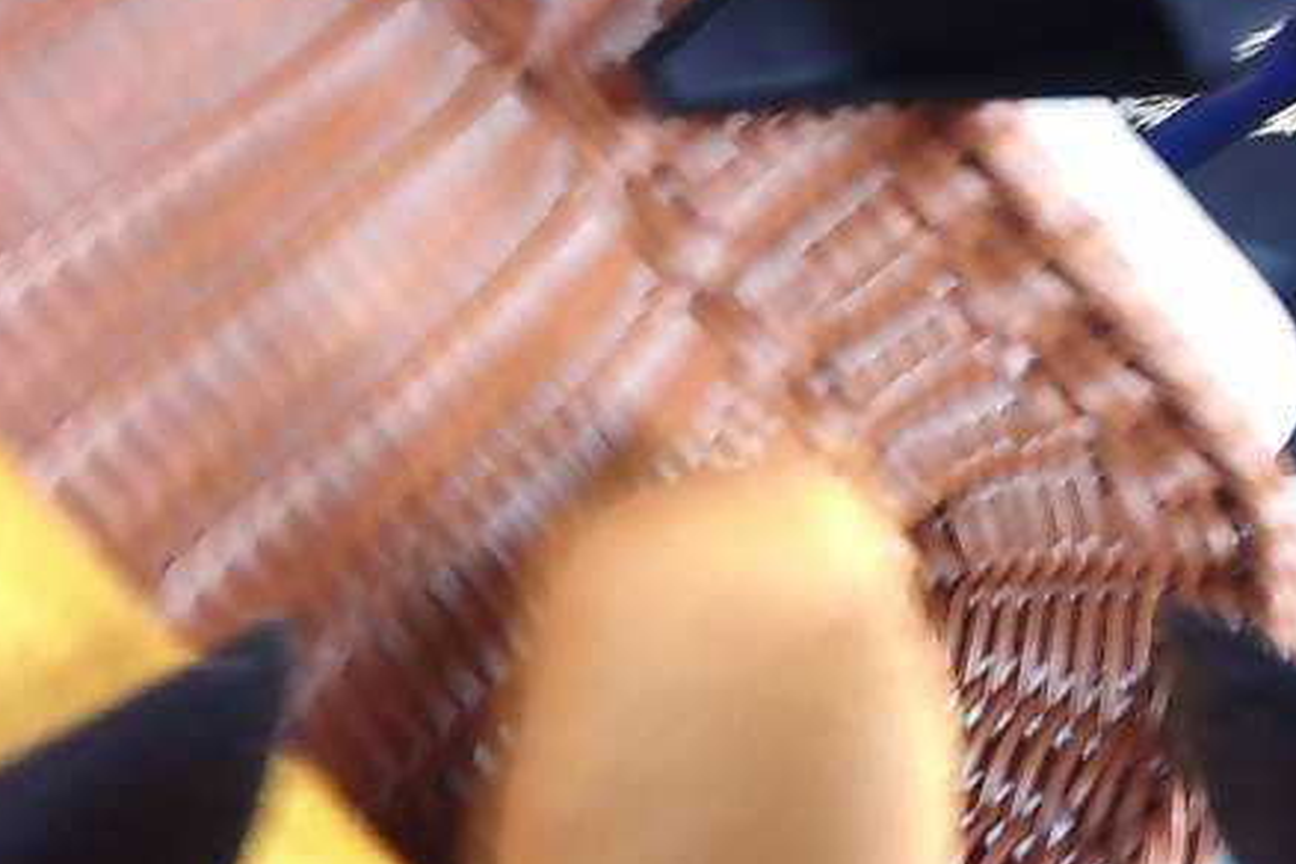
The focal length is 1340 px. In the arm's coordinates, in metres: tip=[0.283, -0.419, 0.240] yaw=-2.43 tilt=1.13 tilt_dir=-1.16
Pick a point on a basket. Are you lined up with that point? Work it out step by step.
Basket: at (214, 137)
Spot straight below the gripper: (517, 826)
Offset right in the picture ≈ -0.059 m
Offset up in the picture ≈ 0.109 m
Picture right, in the arm's axes = (cos(yaw), sin(yaw)) = (cos(-2.43), sin(-2.43)) = (-0.757, -0.653)
Picture up, in the arm's axes = (-sin(yaw), cos(yaw)) = (0.653, -0.757)
Move = offset right * picture right + offset up * picture up = -0.059 * (-0.757, -0.653) + 0.109 * (0.653, -0.757) = (0.116, -0.044) m
Goal = tip + move = (0.283, -0.419) + (0.116, -0.044) = (0.399, -0.463) m
Distance to move = sqrt(0.116^2 + (-0.044)^2) = 0.124 m
Lined up (within 0.02 m)? 0.124 >= 0.02, so no
